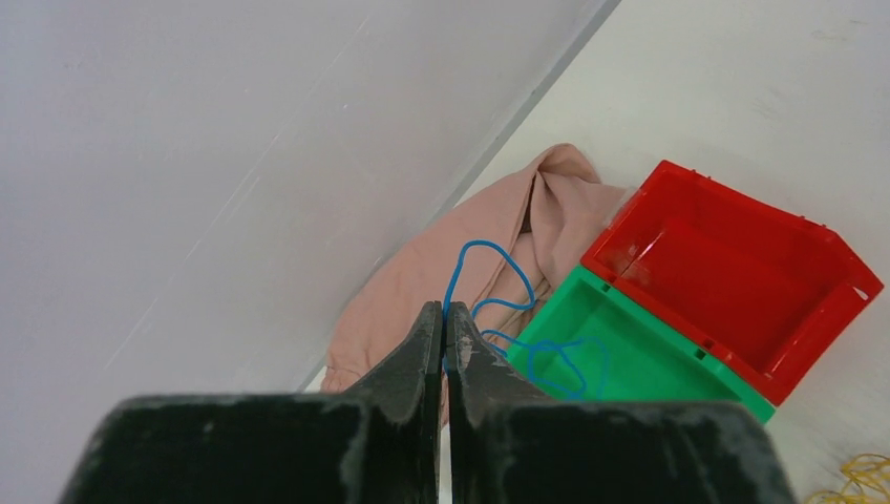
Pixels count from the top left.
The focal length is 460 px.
- Let me know whether the red plastic bin at column 751, row 278 exceeds 60 millimetres in width. Yes or no?
= yes
- How far does the cloth at column 538, row 212 lie from the point of view of this shot in millimetres?
= 467
- please estimate depth for the red plastic bin at column 751, row 278
Report lengths in millimetres.
= 402
